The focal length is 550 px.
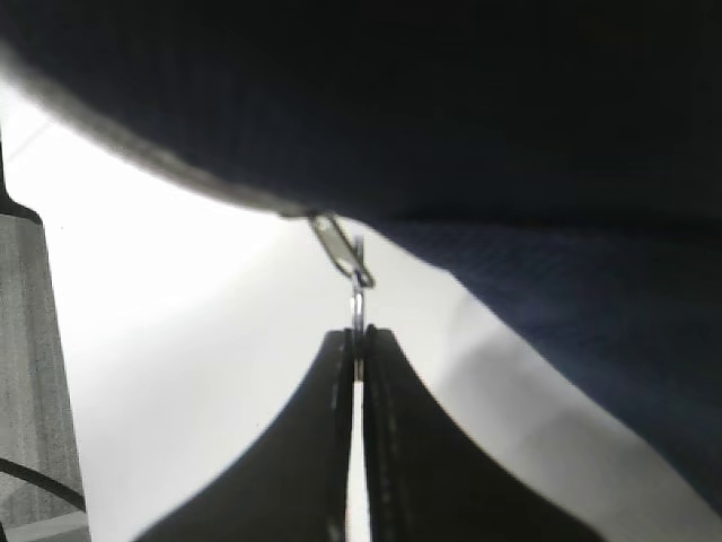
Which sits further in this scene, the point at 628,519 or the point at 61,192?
the point at 61,192

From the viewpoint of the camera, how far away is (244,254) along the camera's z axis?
0.720 feet

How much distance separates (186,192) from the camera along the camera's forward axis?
0.835 ft

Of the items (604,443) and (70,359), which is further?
(70,359)

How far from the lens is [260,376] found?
0.628ft

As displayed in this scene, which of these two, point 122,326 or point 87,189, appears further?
point 87,189

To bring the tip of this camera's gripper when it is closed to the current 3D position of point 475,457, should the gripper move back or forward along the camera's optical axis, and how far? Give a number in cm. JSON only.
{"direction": "back", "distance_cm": 4.9}

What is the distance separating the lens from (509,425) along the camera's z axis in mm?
146

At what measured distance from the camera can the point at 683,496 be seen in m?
0.122

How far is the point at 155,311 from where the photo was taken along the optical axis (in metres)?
0.231

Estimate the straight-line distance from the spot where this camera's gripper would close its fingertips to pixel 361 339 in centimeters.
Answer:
1.3

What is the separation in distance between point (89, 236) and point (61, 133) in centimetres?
9.8

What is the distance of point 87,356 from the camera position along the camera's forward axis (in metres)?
0.240

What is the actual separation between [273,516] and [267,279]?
0.152m

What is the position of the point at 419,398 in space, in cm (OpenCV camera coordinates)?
(0.9, 2.4, 8.8)

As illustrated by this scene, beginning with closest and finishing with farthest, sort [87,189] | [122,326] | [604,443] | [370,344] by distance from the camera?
[370,344]
[604,443]
[122,326]
[87,189]

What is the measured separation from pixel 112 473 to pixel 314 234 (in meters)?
0.115

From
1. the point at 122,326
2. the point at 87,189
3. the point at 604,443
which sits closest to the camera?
the point at 604,443

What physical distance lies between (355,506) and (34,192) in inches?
10.71

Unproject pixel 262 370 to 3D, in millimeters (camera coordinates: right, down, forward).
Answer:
(-35, 42, 192)

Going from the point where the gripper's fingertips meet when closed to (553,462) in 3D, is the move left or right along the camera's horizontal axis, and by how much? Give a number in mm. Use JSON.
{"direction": "right", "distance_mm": 48}

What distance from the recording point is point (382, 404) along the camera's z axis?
3.42 inches

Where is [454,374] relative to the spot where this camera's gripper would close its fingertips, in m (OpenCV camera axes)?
(0.027, 0.010, 0.037)

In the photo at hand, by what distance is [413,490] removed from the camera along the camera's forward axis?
0.065 m

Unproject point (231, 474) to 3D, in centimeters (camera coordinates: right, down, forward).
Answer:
(-1.6, 2.8, 6.9)

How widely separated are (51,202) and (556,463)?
0.290 meters

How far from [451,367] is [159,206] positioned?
0.166 m
